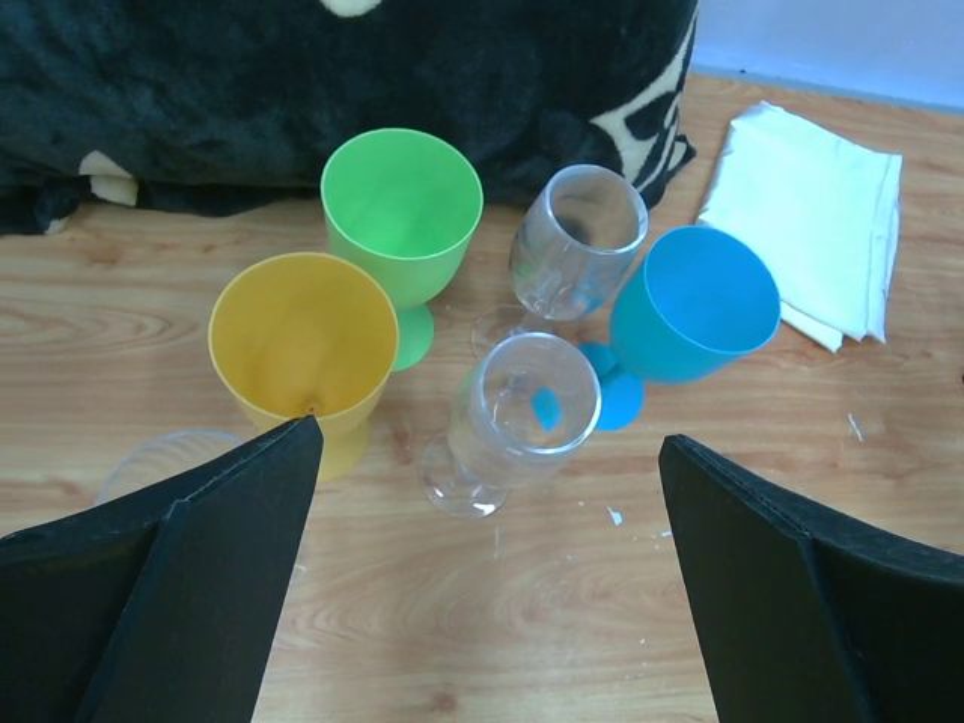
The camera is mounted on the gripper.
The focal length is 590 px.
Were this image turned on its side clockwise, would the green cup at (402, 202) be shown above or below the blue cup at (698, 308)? above
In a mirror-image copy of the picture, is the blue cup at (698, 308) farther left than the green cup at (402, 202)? yes
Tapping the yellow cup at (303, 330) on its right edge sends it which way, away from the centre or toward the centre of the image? away from the centre
